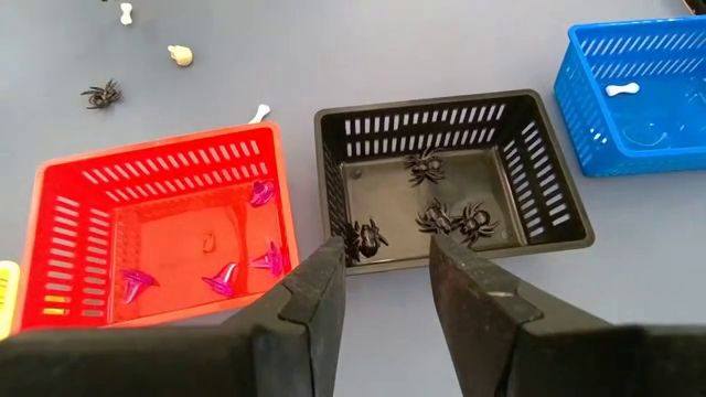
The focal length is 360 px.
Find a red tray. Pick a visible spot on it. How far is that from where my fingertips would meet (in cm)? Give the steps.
Where the fingertips would meet: pixel (385, 260), depth ≈ 10.9 cm
Red tray: pixel (66, 221), depth ≈ 22.9 cm
Ahead = object depth - fingertip depth = 22.9 - 10.9 = 12.0 cm
Right of the fingertips ≈ -19.4 cm
Down from the fingertips ≈ -0.5 cm
Distance = √(ahead² + right² + down²) = √(12.0² + (-19.4)² + (-0.5)²) = 22.8 cm
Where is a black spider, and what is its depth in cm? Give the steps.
Position in the image: (102, 94)
Edges: (87, 100), (120, 90)
Size in pixels = √((120 - 87)² + (100 - 90)²) = 34 px
Real size ≈ 2.8 cm
Depth = focal length × real size / size in pixels = 360 × 2.8 / 34 = 29.6 cm
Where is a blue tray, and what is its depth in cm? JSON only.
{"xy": [652, 66], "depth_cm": 29.7}
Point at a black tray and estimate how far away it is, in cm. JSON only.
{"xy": [557, 165], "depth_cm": 22.6}
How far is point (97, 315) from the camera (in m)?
0.233
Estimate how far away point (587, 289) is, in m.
0.246
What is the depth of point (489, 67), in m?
0.320
